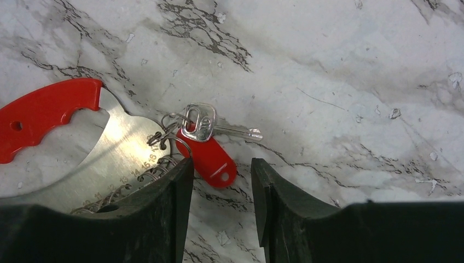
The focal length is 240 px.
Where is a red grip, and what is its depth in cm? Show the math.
Position in the image: (42, 110)
Edge pixels: (32, 92), (53, 127)
Size in the image = sqrt((53 - 32)^2 + (127 - 92)^2) = 41 px
True size: about 2.5 cm
Depth = focal length * true size / size in the image = 240 * 2.5 / 41 = 14.6 cm
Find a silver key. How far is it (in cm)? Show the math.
Position in the image: (212, 124)
Edge pixels: (195, 121), (261, 135)
Size in the image = sqrt((261 - 195)^2 + (135 - 121)^2) = 67 px
True size: about 4.5 cm
Depth = focal length * true size / size in the image = 240 * 4.5 / 67 = 16.1 cm
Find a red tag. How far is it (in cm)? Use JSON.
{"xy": [215, 166], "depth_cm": 15.7}
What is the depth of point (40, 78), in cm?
15.1
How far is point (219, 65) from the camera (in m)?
0.153
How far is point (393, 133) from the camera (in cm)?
16.0
